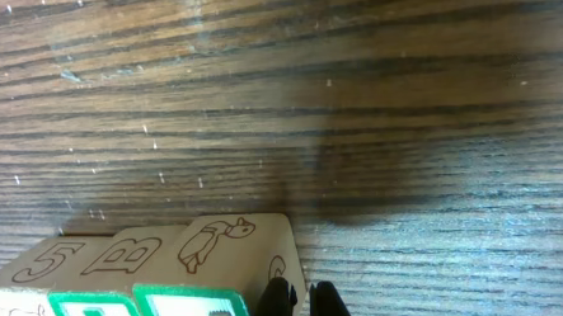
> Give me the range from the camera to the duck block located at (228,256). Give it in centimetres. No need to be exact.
About 10 centimetres from the camera.
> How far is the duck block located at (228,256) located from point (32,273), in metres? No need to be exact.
I get 0.06 metres.
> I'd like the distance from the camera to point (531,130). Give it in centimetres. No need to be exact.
Around 8 centimetres.
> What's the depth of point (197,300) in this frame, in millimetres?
About 95 millimetres.
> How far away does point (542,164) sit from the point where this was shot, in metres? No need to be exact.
Depth: 0.09 metres.
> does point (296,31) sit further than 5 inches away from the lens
No
